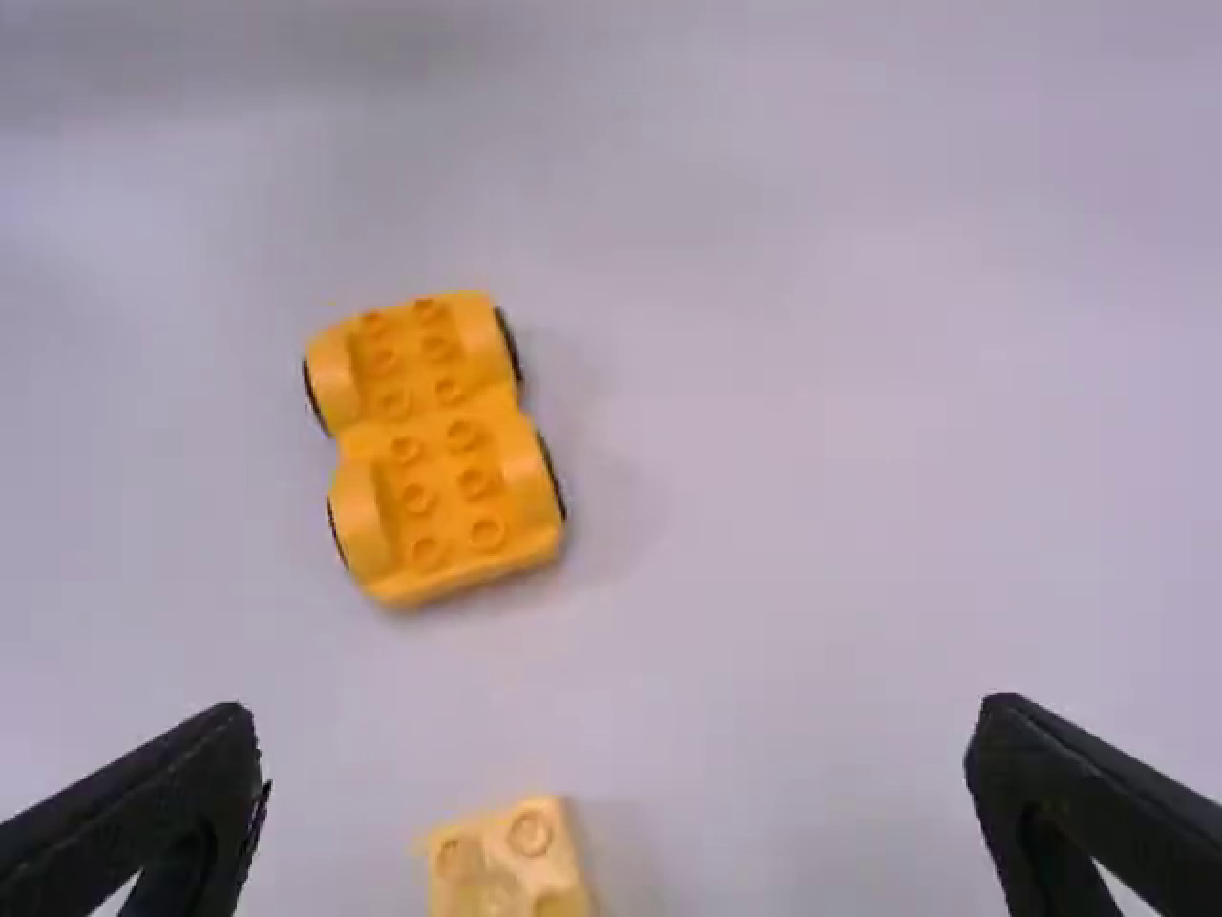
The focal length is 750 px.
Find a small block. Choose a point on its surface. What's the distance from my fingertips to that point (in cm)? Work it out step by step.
Where the fingertips would meet: pixel (618, 742), depth ≈ 9.5 cm
Small block: pixel (508, 858), depth ≈ 15.9 cm
Forward = object depth − fingertip depth = 15.9 − 9.5 = 6.4 cm
Right of the fingertips ≈ -2.3 cm
Down from the fingertips ≈ 4.9 cm
Total distance = √(forward² + right² + down²) = √(6.4² + (-2.3)² + 4.9²) = 8.4 cm
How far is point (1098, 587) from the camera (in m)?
0.209
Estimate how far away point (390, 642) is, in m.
0.203
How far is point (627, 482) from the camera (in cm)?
22.7
